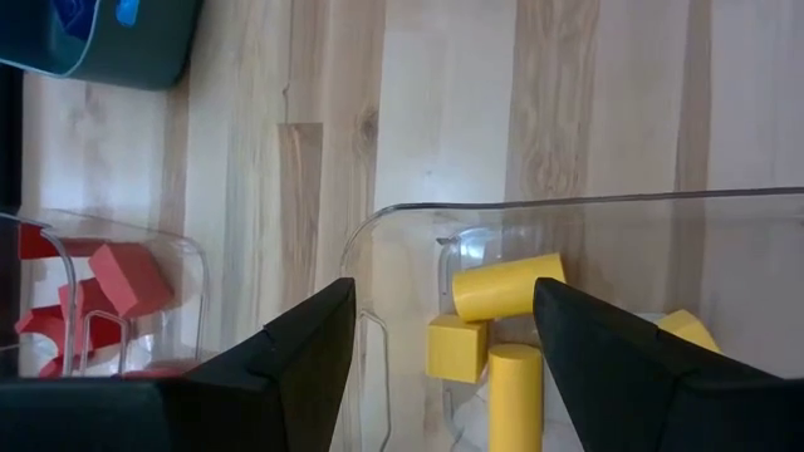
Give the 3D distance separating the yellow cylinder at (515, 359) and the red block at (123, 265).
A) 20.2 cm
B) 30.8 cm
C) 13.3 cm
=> B
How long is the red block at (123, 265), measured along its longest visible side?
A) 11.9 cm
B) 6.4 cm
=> B
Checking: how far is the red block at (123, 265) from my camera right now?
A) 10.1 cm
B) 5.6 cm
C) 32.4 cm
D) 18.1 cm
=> C
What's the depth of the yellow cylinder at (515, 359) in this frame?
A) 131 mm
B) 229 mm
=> B
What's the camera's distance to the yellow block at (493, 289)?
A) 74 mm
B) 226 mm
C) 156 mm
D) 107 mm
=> B
